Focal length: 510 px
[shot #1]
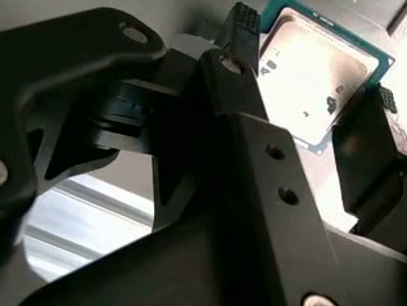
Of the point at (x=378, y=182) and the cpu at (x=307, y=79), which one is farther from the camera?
the cpu at (x=307, y=79)
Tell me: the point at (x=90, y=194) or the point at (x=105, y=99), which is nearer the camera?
the point at (x=105, y=99)
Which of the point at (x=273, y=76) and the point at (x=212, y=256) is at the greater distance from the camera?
the point at (x=273, y=76)
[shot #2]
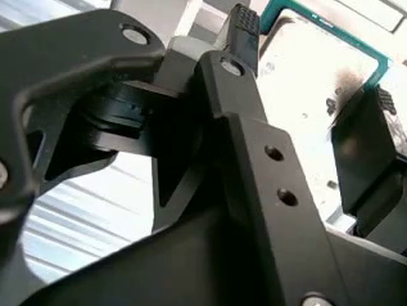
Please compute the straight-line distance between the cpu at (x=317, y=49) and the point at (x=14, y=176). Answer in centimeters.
10.6 cm
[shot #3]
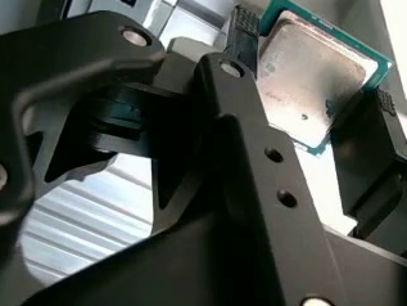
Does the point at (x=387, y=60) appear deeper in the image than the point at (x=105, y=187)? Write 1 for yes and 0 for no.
0
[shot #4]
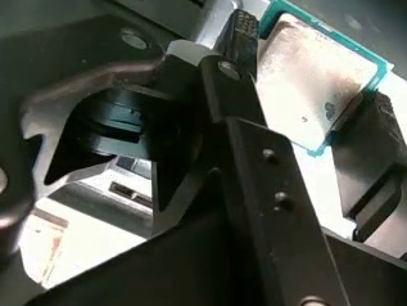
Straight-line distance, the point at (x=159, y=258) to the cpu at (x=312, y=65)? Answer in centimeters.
8.8 cm
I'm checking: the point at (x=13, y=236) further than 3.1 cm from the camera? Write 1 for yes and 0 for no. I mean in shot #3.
1
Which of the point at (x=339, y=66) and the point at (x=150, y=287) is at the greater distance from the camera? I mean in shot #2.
the point at (x=339, y=66)
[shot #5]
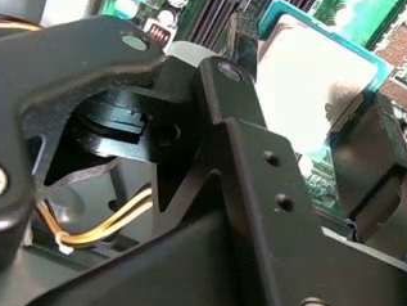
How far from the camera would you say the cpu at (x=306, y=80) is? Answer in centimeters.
14.8 cm
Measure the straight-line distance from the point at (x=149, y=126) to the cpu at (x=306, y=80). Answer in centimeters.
5.5 cm
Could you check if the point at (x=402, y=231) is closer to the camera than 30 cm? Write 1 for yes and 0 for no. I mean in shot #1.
1
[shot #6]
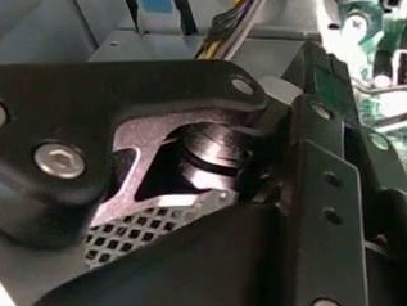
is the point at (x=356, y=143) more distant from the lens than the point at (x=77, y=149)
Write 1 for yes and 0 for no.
1
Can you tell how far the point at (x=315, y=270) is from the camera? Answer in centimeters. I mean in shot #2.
7.2 cm
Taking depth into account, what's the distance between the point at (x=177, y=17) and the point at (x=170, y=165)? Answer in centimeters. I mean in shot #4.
22.2 cm
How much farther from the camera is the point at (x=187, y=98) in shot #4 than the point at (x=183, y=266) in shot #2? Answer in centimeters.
4.0 cm
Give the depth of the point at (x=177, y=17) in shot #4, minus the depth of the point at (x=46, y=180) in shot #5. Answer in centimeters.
21.6 cm
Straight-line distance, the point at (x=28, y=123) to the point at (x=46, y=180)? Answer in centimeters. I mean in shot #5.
2.3 cm
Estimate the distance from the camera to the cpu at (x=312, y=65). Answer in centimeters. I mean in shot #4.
14.3 cm
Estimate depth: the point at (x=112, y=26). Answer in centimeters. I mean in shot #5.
11.5 cm
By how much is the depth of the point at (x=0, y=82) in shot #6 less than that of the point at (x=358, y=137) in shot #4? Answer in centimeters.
5.5 cm
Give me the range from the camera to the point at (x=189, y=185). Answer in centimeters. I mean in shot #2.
10.9 cm
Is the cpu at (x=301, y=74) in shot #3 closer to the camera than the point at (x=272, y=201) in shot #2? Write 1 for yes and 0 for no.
0
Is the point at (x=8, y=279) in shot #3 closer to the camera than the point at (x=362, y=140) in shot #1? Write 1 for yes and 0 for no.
1
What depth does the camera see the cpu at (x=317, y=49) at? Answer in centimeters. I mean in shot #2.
15.2 cm
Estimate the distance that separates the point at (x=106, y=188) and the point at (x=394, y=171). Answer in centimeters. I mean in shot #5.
17.9 cm
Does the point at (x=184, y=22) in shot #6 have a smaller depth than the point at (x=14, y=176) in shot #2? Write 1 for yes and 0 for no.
0
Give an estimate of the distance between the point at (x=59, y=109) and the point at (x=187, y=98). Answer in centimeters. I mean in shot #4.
3.0 cm
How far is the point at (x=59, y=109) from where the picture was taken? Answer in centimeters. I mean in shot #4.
9.6 cm
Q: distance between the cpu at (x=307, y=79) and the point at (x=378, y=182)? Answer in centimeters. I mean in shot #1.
3.9 cm
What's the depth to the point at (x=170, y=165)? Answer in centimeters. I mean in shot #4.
11.7 cm
